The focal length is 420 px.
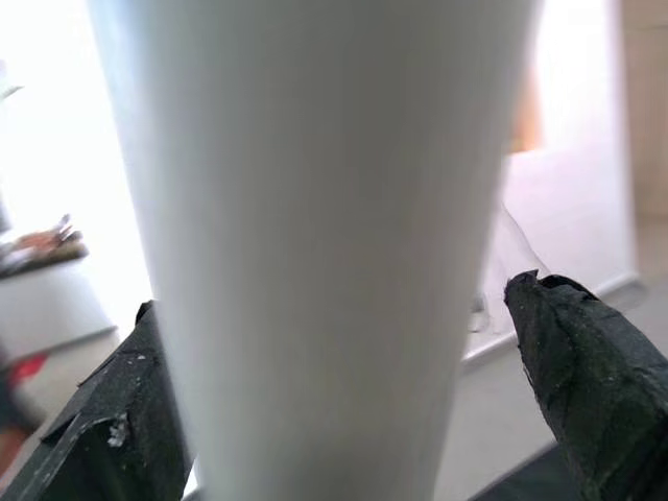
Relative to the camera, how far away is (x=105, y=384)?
0.063 meters

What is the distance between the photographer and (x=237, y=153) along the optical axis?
0.045 metres

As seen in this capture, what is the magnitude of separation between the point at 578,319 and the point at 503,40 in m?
0.050

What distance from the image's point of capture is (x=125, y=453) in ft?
0.199

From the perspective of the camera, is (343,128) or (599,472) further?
(599,472)

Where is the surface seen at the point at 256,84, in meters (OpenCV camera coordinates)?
(-0.007, -0.016, 0.042)

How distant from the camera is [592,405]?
6.9 centimetres

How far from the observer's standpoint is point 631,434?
2.40 inches

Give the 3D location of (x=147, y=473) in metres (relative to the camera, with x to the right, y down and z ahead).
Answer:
(-0.027, 0.034, 0.063)

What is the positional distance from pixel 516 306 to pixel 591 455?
0.033m

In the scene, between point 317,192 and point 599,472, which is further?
point 599,472

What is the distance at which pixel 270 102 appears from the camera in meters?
0.042

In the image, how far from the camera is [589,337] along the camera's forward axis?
0.071 metres

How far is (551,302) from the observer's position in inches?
3.24

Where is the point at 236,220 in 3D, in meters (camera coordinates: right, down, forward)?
(-0.011, -0.003, 0.048)

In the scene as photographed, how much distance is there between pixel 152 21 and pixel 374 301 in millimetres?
40

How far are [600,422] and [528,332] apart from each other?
0.074 feet

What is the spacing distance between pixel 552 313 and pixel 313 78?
0.215ft

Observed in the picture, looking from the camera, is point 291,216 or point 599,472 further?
point 599,472

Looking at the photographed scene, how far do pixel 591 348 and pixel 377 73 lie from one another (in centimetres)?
5.9

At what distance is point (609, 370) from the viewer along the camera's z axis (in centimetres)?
6.6
